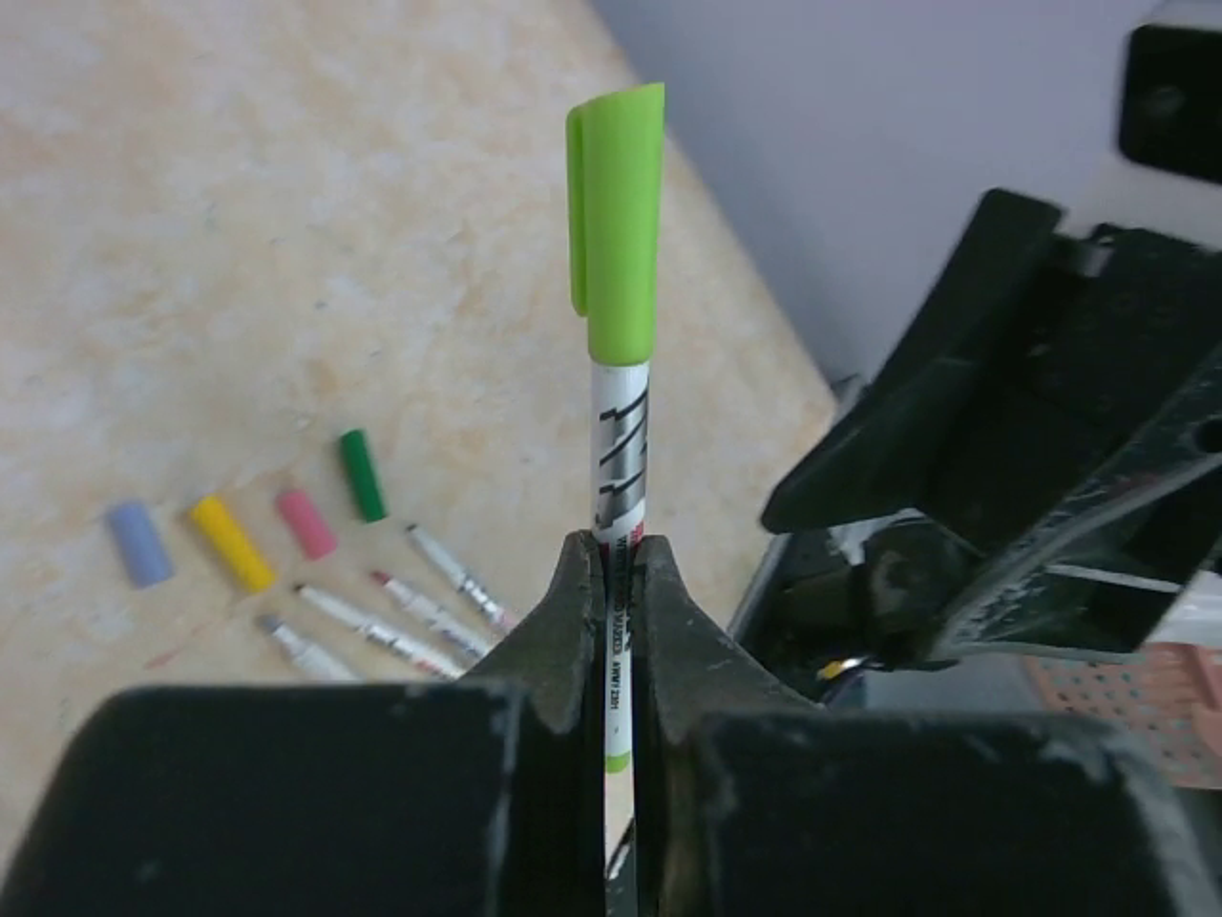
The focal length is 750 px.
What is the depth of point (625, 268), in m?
0.12
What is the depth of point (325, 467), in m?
0.34
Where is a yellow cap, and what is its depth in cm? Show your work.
Pixel: (210, 514)
Edges: (201, 502), (264, 586)
Size in the image = √((264 - 201)² + (586 - 502)²) = 105 px
Physical size ≈ 4.0 cm
Distance = focal length × physical size / size in the image = 750 × 4.0 / 105 = 28.6 cm
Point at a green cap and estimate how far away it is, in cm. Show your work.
Pixel: (613, 132)
Edges: (614, 94), (614, 365)
Size in the image = 365 - 94 = 271 px
Physical size ≈ 4.0 cm
Distance = focal length × physical size / size in the image = 750 × 4.0 / 271 = 11.1 cm
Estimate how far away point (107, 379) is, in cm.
28.4
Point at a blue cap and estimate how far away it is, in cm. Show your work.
Pixel: (142, 549)
Edges: (123, 504), (155, 583)
Size in the image = √((155 - 123)² + (583 - 504)²) = 85 px
Physical size ≈ 3.2 cm
Distance = focal length × physical size / size in the image = 750 × 3.2 / 85 = 28.2 cm
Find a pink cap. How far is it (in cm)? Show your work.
Pixel: (294, 505)
Edges: (286, 492), (326, 555)
Size in the image = √((326 - 286)² + (555 - 492)²) = 75 px
Physical size ≈ 3.1 cm
Distance = focal length × physical size / size in the image = 750 × 3.1 / 75 = 31.0 cm
